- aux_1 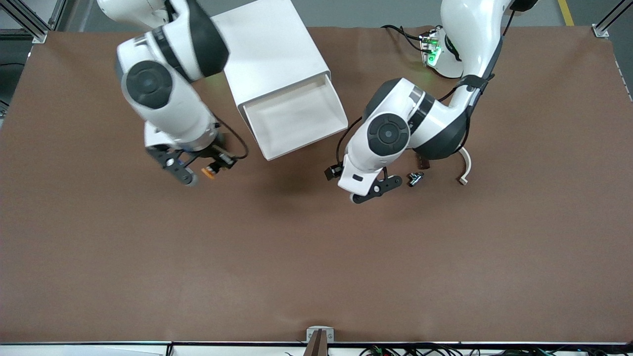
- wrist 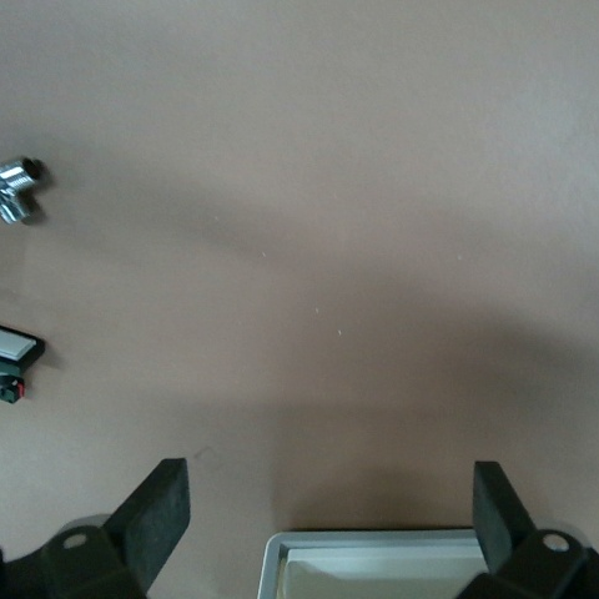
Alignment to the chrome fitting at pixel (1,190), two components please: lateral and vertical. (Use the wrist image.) 23.6 centimeters left, then 12.6 centimeters up
